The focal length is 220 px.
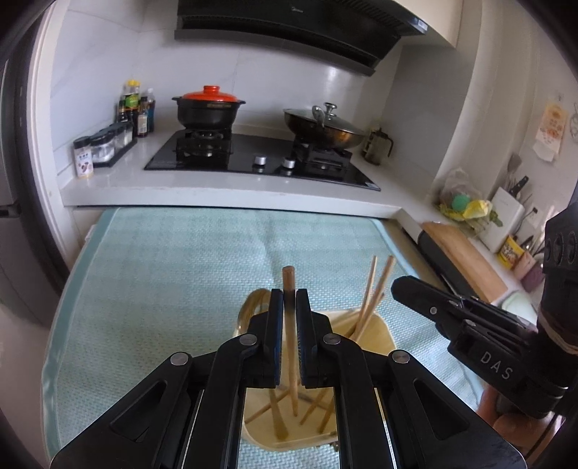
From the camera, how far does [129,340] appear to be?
23.4cm

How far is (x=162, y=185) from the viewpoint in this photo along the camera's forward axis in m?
0.452

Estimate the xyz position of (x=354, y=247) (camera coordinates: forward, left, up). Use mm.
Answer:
(527, -163, -21)

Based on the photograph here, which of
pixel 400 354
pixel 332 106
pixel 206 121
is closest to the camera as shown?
pixel 400 354

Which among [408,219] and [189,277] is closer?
[189,277]

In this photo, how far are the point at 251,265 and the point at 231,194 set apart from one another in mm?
191

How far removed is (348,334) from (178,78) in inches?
41.73

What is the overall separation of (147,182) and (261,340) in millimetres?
518

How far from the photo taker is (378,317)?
0.719ft

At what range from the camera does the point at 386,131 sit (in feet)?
3.214

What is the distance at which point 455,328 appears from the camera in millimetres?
82

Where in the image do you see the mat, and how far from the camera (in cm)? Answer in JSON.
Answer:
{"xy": [162, 274], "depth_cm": 34.2}

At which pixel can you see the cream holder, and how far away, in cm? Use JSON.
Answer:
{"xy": [379, 324], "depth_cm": 21.6}

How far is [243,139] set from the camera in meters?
0.824

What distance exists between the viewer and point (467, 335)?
7.3 centimetres

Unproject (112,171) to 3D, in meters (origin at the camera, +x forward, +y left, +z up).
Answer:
(0.457, 0.481, 0.185)

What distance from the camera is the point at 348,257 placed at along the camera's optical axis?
0.494m

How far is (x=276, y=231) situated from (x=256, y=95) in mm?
716

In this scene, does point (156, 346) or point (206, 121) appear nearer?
point (156, 346)
